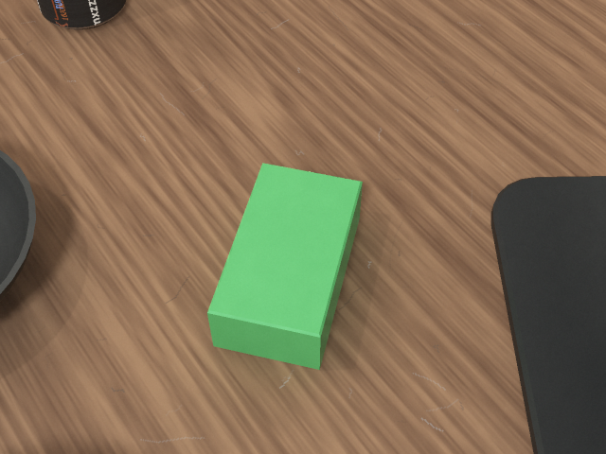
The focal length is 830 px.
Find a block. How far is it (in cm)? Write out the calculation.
Position in the image: (287, 266)
Edge pixels: (259, 356), (308, 171)
Apparent size = √((308 - 259)² + (356 - 171)²) = 191 px
Real size ≈ 9.0 cm
Depth = focal length × real size / apparent size = 830 × 9.0 / 191 = 39.1 cm
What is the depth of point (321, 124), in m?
0.45
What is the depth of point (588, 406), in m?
0.34
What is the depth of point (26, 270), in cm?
39.7
